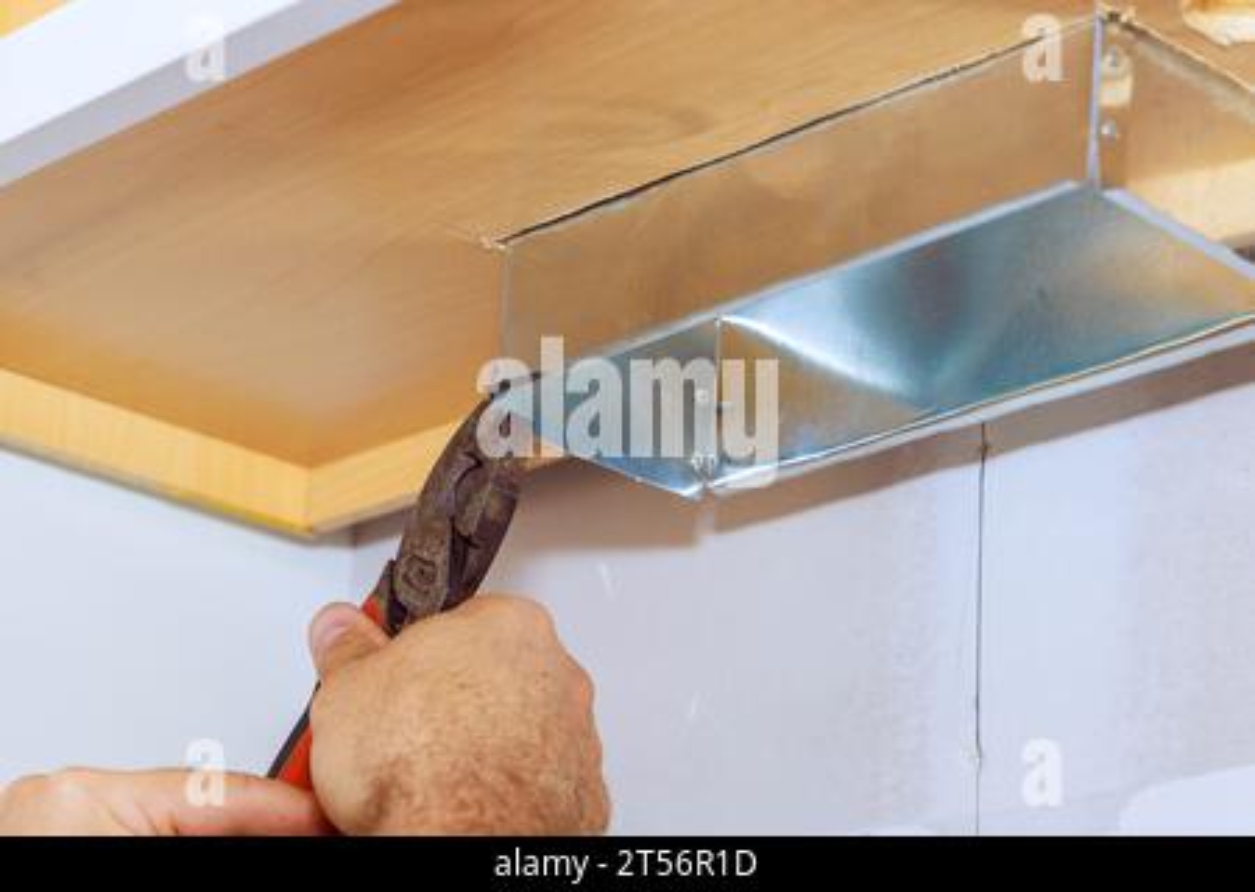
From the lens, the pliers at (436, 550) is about one hundred forty-nine centimetres away.
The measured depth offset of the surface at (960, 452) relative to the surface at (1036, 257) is twenty-three centimetres.
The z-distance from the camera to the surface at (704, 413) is one hundred forty-eight centimetres.
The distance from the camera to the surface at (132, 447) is one hundred seventy-five centimetres.
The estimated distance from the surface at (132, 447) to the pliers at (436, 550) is twenty-nine centimetres.
